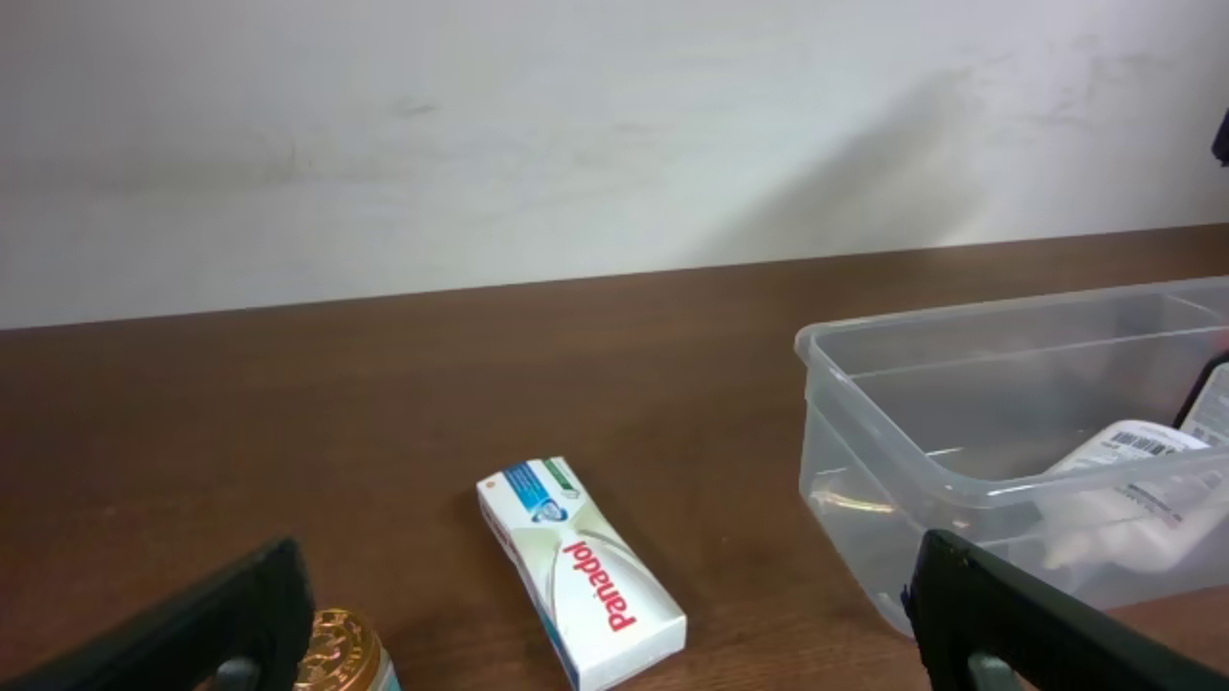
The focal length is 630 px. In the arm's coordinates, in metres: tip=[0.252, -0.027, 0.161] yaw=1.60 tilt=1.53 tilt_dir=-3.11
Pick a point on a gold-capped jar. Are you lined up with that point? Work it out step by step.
Gold-capped jar: pixel (348, 665)
Going straight down, the gripper lands: below the image
Gap right in the image ≈ -0.091 m
Gap up in the image ≈ 0.064 m
Image right, in the arm's axes = (cos(yaw), sin(yaw)) = (cos(1.60), sin(1.60)) = (-0.029, 1.000)
Image up, in the arm's axes = (-sin(yaw), cos(yaw)) = (-1.000, -0.029)
Move = gap right · image right + gap up · image up = -0.091 · (-0.029, 1.000) + 0.064 · (-1.000, -0.029) = (-0.061, -0.093) m
Target = tip + move = (0.252, -0.027) + (-0.061, -0.093) = (0.191, -0.120) m
Distance to move = √((-0.061)² + (-0.093)²) = 0.111 m
Lined up (within 0.02 m)? 0.111 ≥ 0.02, so no
